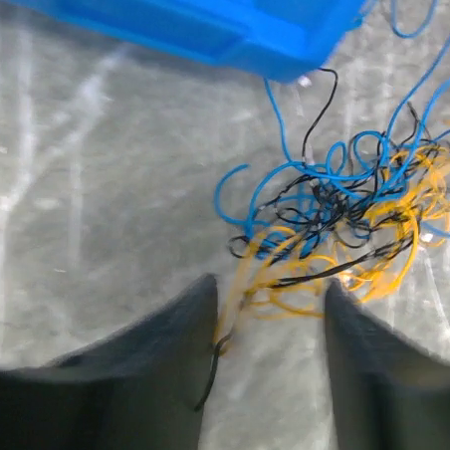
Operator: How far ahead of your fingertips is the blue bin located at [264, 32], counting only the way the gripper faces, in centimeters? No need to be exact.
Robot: 10 centimeters
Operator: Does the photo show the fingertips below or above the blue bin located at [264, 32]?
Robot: below
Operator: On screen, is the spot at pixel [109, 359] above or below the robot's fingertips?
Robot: below
